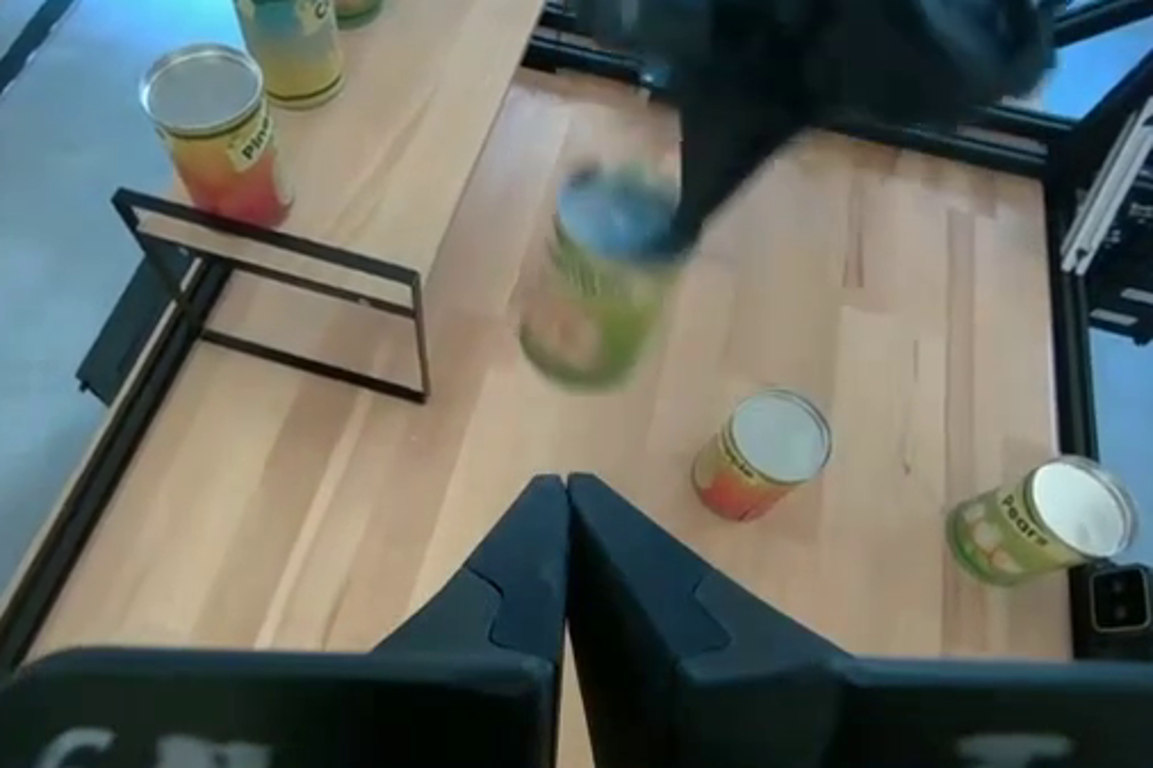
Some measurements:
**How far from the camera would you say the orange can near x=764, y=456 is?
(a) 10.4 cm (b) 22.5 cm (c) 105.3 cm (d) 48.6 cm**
(d) 48.6 cm

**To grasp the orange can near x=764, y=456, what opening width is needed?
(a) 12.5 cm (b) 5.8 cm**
(b) 5.8 cm

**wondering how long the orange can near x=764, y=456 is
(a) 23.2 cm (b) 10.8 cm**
(b) 10.8 cm

